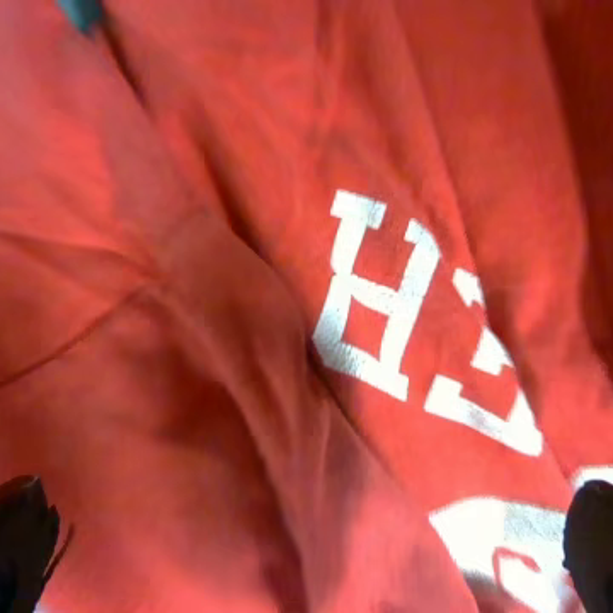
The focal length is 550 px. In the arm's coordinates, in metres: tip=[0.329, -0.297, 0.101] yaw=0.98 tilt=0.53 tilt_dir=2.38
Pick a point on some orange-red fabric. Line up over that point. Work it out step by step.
Orange-red fabric: pixel (58, 230)
Going straight down, the gripper lands at: (286, 447)
Offset right in the picture ≈ -0.070 m
Offset up in the picture ≈ 0.064 m
Picture right, in the arm's axes = (cos(yaw), sin(yaw)) = (cos(0.98), sin(0.98)) = (0.557, 0.830)
Picture up, in the arm's axes = (-sin(yaw), cos(yaw)) = (-0.830, 0.557)
Move = offset right * picture right + offset up * picture up = -0.070 * (0.557, 0.830) + 0.064 * (-0.830, 0.557) = (-0.092, -0.022) m
Target = tip + move = (0.329, -0.297) + (-0.092, -0.022) = (0.237, -0.319) m
Length of the move = sqrt((-0.092)^2 + (-0.022)^2) = 0.095 m
Lined up before the move (within 0.02 m)? 0.095 >= 0.02, so no
